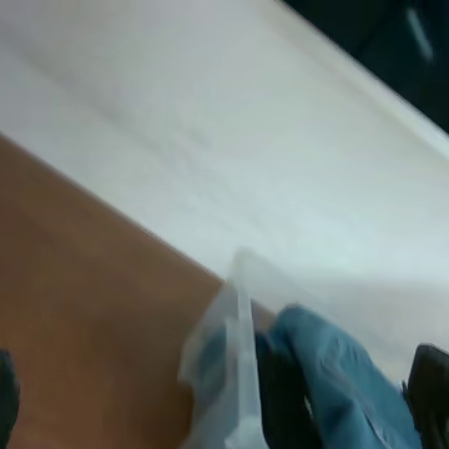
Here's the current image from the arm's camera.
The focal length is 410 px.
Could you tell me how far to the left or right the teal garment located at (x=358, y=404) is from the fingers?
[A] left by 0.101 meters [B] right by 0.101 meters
B
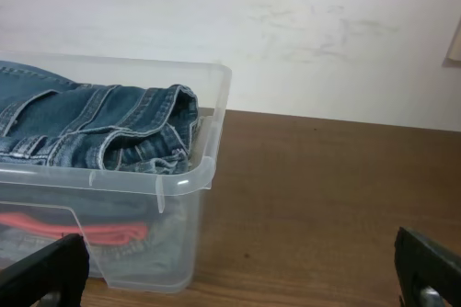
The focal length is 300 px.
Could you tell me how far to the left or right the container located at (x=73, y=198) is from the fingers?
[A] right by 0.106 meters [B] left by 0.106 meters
B
